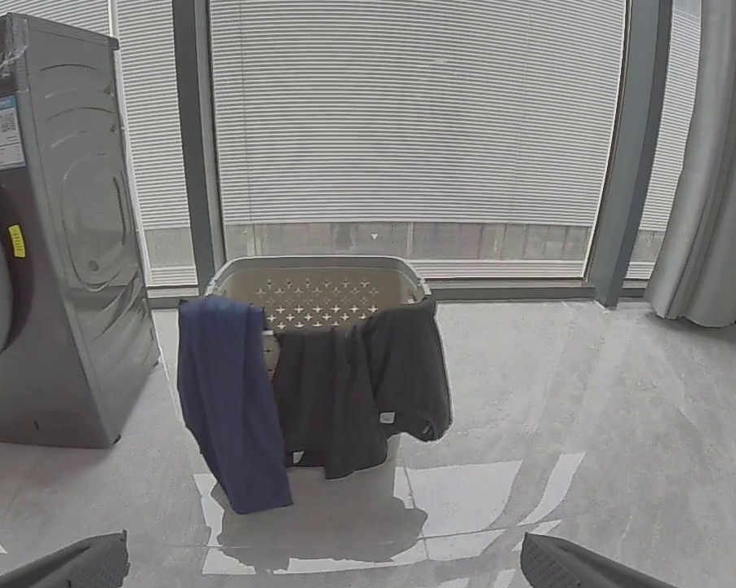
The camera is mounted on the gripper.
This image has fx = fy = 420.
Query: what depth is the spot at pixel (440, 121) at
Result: about 1.370 m
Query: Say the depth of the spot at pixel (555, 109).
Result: about 1.405 m
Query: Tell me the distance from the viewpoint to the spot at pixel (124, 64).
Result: about 1.096 m
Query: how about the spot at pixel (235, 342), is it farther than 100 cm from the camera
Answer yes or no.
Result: no
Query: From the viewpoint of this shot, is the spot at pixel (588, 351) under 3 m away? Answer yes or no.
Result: yes
